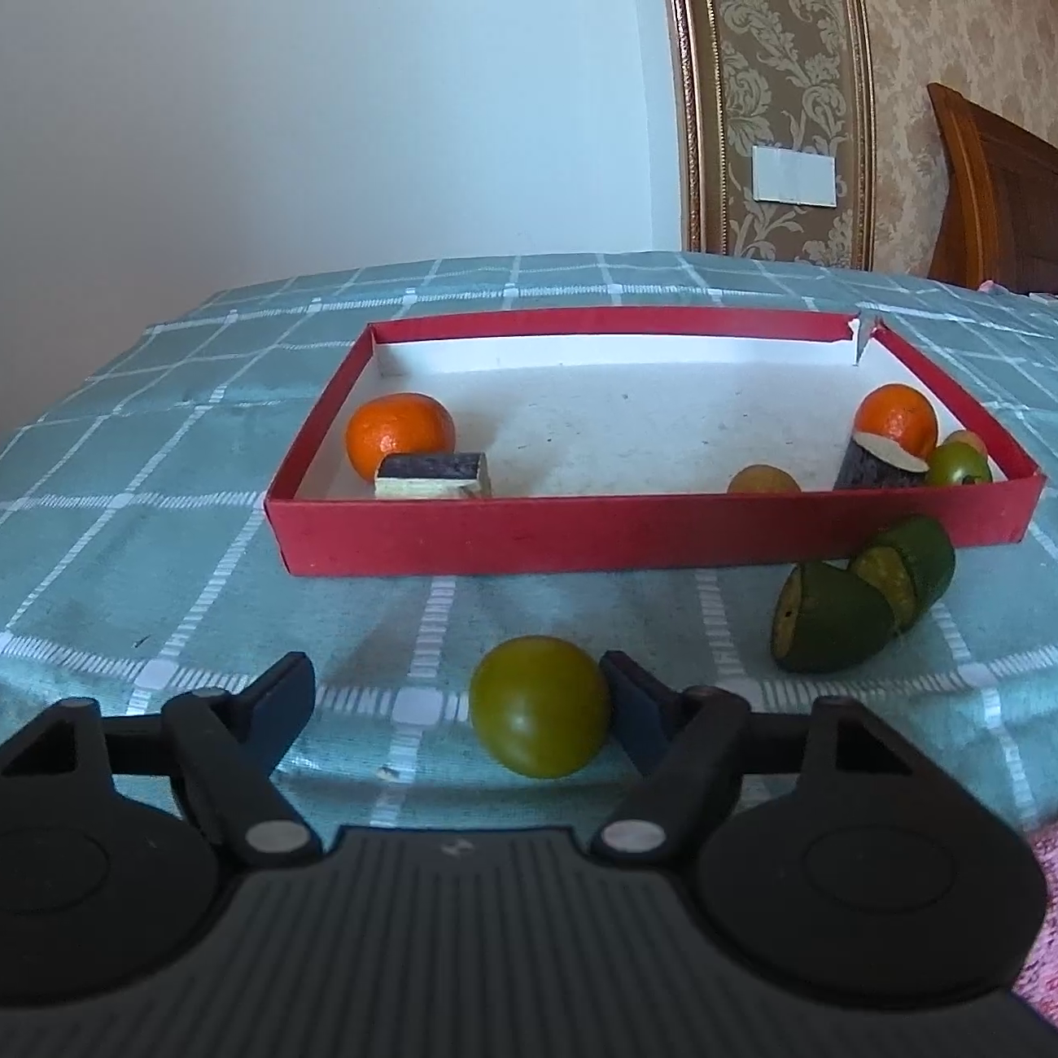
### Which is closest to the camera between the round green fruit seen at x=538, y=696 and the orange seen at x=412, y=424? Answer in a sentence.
The round green fruit is nearer the lens.

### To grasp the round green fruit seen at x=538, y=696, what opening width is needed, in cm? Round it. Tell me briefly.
Approximately 3 centimetres.

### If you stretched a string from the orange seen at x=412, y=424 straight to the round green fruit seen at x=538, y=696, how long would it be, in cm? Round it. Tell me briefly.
approx 13 centimetres

